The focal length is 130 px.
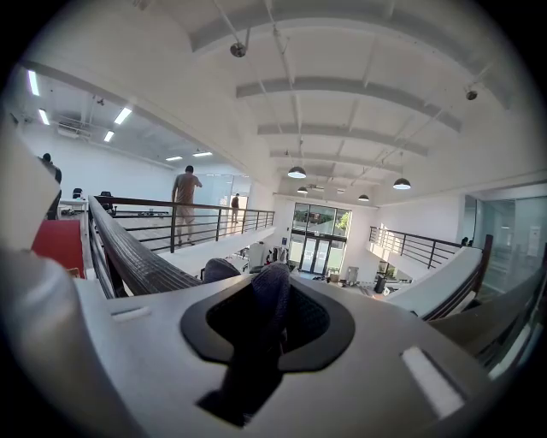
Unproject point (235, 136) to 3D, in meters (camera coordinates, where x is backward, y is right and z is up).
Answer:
(-2.919, -0.905, 1.962)

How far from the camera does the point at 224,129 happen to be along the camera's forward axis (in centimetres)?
248.2

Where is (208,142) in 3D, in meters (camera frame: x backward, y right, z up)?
(-2.183, -1.209, 1.394)

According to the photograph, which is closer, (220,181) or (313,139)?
(313,139)

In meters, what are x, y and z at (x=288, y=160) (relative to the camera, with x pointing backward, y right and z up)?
(-5.447, 0.748, 2.382)

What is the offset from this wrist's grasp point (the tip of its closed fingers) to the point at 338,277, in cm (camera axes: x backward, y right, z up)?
(-656.5, 396.2, -365.8)

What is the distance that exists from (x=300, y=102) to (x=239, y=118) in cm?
154.8

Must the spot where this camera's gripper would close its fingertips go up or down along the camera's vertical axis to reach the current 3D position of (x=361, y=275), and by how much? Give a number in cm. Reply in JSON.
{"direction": "down", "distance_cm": 352.9}

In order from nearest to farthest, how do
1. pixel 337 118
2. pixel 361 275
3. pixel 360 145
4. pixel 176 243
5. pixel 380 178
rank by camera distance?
pixel 176 243 → pixel 337 118 → pixel 360 145 → pixel 380 178 → pixel 361 275

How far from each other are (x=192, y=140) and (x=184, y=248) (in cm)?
203.6

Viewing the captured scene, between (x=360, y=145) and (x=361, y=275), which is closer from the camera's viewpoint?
(x=360, y=145)

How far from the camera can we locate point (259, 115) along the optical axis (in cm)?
313.1

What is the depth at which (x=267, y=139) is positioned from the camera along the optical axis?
13.800ft

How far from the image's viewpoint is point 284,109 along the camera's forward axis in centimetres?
280.8

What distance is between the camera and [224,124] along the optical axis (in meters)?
2.42

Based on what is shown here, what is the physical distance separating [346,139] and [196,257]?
473.6 cm

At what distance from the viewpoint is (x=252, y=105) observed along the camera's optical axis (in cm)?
277.1

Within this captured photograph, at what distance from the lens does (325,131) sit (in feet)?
10.37

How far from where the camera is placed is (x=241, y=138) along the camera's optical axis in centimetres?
315.2

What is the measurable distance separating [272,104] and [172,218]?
336.9cm

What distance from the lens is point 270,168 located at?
568.0cm

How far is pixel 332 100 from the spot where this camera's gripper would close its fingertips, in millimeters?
3594

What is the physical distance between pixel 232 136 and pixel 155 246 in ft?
9.33

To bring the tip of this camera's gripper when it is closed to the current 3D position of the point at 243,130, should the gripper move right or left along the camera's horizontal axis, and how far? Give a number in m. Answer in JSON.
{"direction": "left", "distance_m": 0.760}

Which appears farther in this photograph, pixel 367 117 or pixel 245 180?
pixel 245 180

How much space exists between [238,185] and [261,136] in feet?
7.12

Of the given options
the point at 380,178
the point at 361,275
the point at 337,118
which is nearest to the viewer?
the point at 337,118
